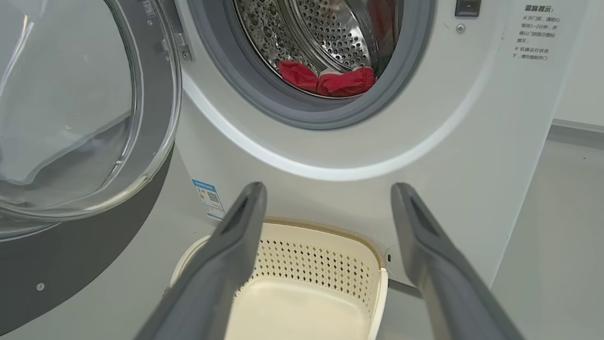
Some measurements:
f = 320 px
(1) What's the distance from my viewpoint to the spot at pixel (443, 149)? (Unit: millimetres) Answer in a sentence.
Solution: Measured from the camera, the spot at pixel (443, 149) is 368 mm away.
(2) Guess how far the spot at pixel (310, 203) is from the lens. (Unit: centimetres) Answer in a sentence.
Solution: From the viewpoint of this photo, the spot at pixel (310, 203) is 52.8 cm away.
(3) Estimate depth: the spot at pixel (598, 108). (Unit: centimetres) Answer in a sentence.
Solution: From the viewpoint of this photo, the spot at pixel (598, 108) is 75.8 cm away.
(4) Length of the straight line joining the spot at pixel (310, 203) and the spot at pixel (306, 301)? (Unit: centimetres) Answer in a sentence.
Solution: The spot at pixel (306, 301) lies at a distance from the spot at pixel (310, 203) of about 18.8 cm.
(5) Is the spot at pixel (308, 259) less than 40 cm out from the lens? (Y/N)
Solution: N
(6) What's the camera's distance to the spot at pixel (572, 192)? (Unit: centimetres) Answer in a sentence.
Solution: The range from the camera to the spot at pixel (572, 192) is 71.8 cm.
